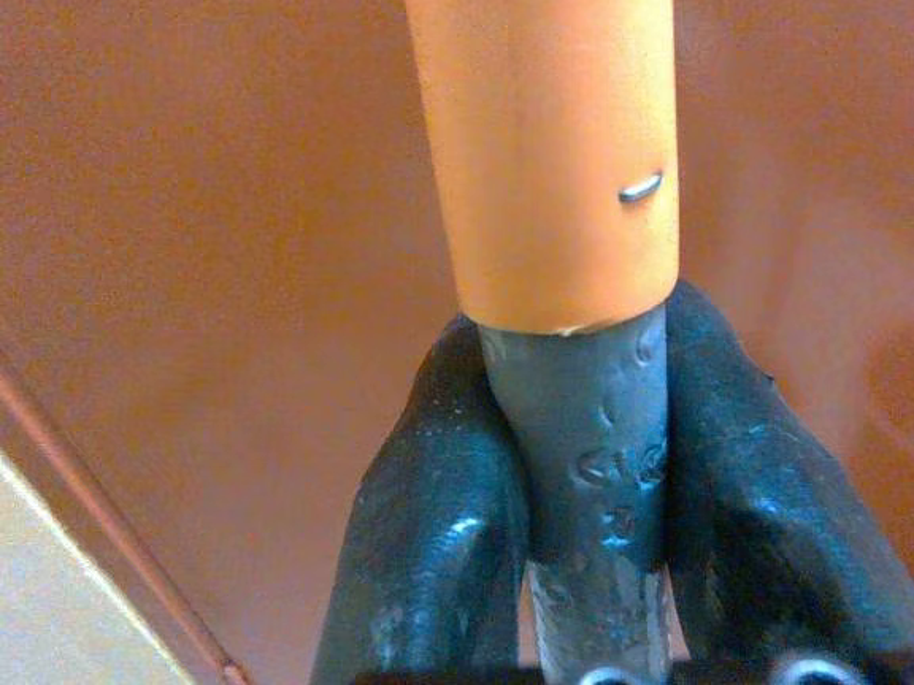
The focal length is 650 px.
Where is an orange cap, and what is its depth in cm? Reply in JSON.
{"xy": [541, 22], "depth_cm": 5.2}
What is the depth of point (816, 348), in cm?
42.7
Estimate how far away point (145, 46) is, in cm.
29.5
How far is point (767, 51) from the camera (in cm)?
30.7
